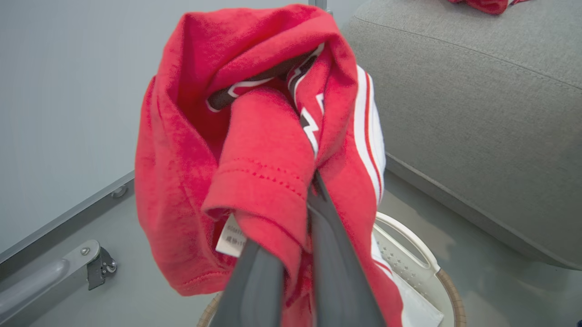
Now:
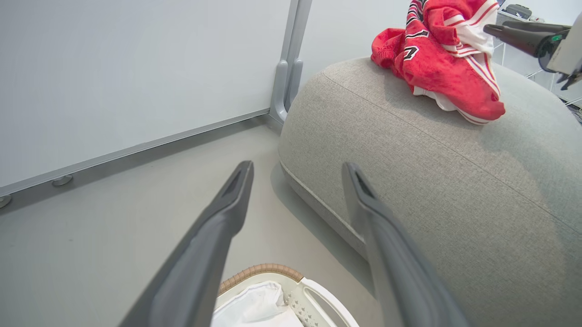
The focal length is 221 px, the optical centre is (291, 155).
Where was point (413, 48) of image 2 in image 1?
out of view
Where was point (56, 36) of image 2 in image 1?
[123, 52]
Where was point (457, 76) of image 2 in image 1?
out of view
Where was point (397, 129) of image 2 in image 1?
[441, 53]
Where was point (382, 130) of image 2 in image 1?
[425, 58]
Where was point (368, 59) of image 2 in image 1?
out of view
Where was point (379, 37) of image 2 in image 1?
out of view
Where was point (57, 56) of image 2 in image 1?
[129, 69]
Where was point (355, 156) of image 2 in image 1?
[401, 92]
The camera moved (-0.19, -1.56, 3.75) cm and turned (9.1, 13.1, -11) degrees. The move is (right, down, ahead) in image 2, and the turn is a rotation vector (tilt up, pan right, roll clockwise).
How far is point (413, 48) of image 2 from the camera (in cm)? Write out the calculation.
Match in image 1: out of view, so can't triangulate
Depth ~ 30.1 cm
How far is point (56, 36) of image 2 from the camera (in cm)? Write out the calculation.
Match in image 1: (123, 52)
Lens distortion: too large to triangulate
Depth ~ 29.9 cm
